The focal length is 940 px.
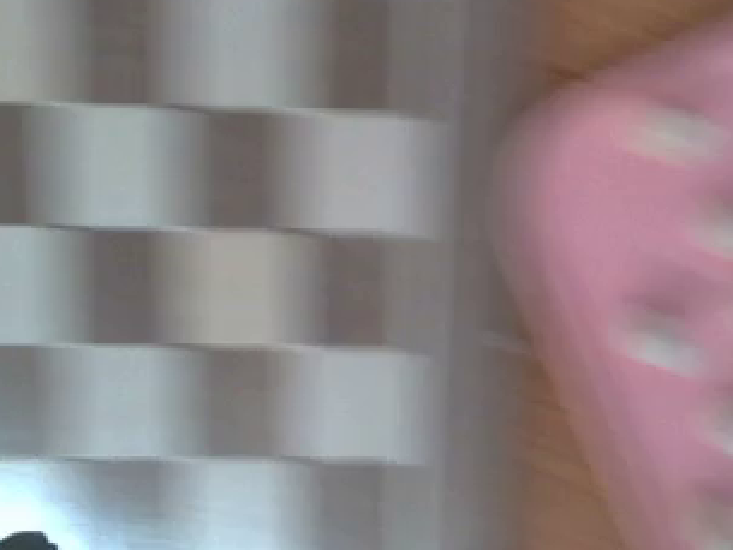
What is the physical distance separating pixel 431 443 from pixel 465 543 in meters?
0.031

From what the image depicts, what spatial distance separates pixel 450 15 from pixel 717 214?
90 mm

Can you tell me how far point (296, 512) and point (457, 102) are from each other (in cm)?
11.7

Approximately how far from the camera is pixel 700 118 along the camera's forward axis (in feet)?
0.805

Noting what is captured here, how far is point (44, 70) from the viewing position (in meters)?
0.240

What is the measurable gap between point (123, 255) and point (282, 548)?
89 millimetres

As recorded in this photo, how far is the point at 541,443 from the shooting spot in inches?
10.20

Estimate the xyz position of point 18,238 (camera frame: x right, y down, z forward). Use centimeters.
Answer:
(-8.7, -0.9, 24.6)

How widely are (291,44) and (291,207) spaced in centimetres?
4.1

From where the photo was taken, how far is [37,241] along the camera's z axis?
9.68 inches

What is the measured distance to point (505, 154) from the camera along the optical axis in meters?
0.243

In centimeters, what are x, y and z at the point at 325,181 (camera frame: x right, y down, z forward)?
(-1.0, -2.4, 24.3)

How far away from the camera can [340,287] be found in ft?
0.812

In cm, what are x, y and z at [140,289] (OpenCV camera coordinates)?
(-5.7, 0.4, 24.8)

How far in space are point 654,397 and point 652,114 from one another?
0.256 feet

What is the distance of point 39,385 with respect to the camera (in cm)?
25.2

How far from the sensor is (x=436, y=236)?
24.6 cm

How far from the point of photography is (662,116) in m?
0.245

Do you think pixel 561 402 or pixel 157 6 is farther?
pixel 561 402
